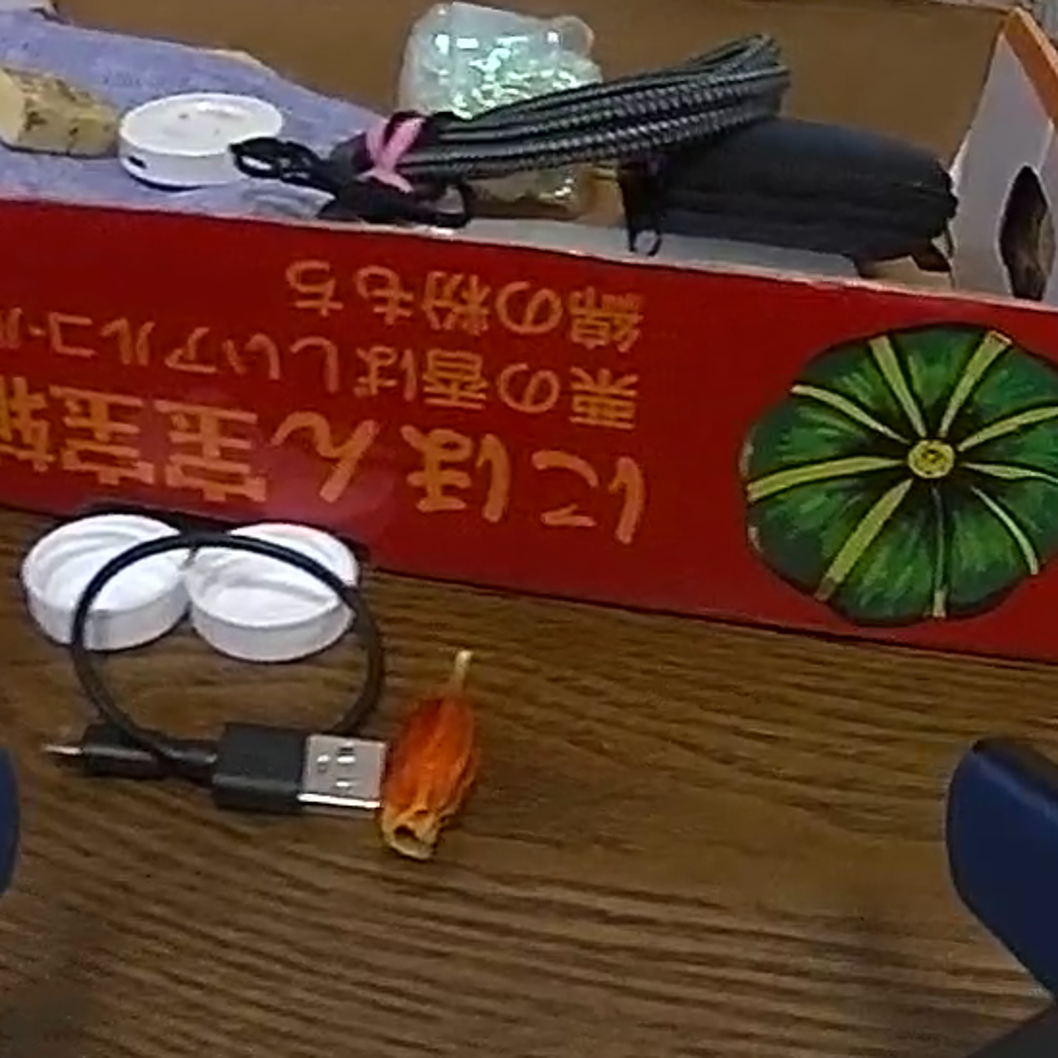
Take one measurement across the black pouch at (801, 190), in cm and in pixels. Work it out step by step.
True size ~ 7.2 cm
Endpoints: (621, 170), (956, 208)
Apparent size = sqrt((956 - 621)**2 + (208 - 170)**2) = 337 px
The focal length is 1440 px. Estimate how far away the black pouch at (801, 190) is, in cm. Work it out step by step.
Distance = focal length * true size / apparent size = 1440 * 7.2 / 337 = 30.8 cm
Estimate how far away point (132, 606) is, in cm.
24.4
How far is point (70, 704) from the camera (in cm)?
23.5
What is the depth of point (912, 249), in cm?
29.4
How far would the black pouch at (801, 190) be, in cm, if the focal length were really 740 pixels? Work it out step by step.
Distance = focal length * true size / apparent size = 740 * 7.2 / 337 = 15.8 cm
